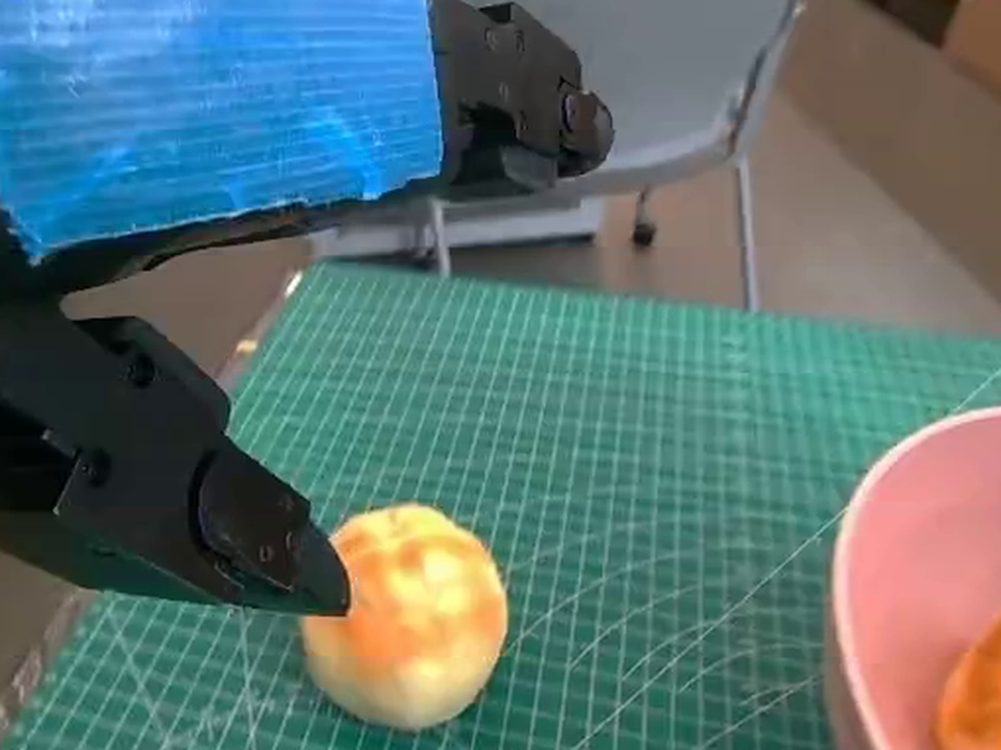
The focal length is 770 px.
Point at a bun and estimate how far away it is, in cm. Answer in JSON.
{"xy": [407, 615], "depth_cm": 26.0}
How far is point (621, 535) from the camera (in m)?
0.334
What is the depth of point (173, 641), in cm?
30.1
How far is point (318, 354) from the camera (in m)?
0.431
